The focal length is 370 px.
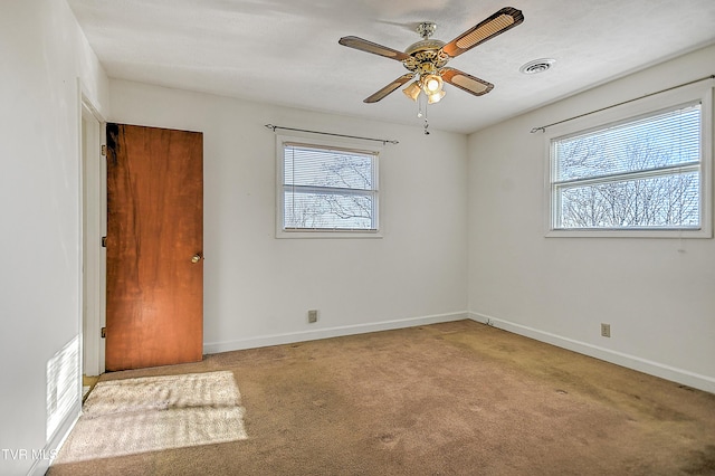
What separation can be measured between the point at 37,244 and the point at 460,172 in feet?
14.8

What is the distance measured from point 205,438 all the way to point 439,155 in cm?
407

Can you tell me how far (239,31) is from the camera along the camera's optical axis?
2.49 metres

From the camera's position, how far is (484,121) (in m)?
4.47

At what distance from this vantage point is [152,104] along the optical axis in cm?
340

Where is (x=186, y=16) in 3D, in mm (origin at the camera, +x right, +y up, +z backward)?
(-1081, 1397, -2316)

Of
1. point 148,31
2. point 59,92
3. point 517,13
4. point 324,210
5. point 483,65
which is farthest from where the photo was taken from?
point 324,210

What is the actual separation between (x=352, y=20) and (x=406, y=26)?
353 millimetres

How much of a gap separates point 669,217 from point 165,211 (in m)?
4.24

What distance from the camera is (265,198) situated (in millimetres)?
3855

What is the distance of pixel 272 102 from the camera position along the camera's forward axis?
3.82m

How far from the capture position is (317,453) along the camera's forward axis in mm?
1953

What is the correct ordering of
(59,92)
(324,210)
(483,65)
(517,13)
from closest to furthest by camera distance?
(517,13)
(59,92)
(483,65)
(324,210)

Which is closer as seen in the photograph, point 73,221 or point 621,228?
point 73,221

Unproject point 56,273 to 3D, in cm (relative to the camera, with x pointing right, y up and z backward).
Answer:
(-163, -19, -200)

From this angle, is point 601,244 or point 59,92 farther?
point 601,244

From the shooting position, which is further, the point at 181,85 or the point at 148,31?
the point at 181,85

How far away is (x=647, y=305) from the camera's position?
3094 mm

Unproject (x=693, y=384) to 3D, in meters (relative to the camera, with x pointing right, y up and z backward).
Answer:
(2.53, -1.11, -2.77)

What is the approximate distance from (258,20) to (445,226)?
3.38m

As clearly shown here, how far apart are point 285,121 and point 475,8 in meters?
2.28

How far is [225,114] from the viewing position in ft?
12.1

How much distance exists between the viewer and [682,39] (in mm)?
2598
